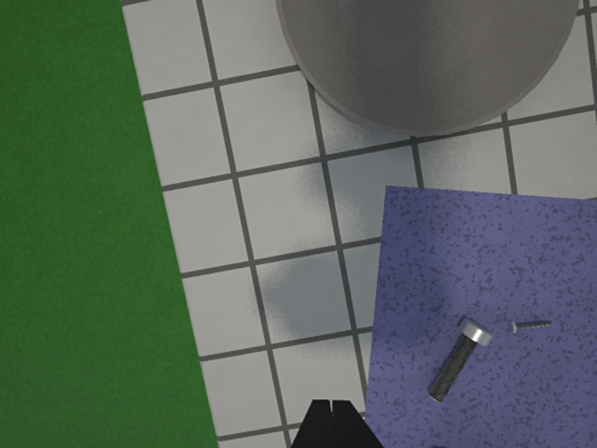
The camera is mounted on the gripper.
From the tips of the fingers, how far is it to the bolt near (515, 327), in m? About 0.19 m
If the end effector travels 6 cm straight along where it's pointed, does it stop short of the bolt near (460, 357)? Yep
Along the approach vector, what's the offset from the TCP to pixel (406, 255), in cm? About 15 cm
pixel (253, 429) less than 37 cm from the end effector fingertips Yep
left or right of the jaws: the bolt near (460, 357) Right
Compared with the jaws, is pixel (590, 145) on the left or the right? Right
